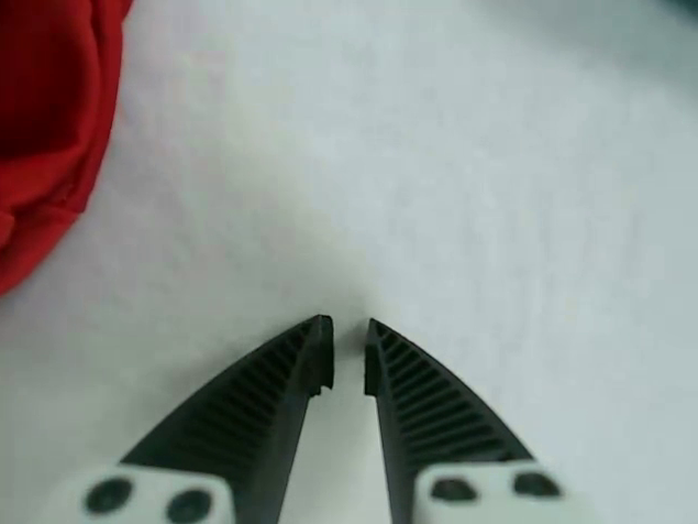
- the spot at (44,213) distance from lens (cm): 11.8
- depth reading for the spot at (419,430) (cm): 9.2
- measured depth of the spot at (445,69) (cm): 13.9
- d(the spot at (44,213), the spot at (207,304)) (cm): 4.4
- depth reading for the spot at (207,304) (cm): 13.8
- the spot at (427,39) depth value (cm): 13.7
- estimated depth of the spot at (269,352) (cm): 11.5
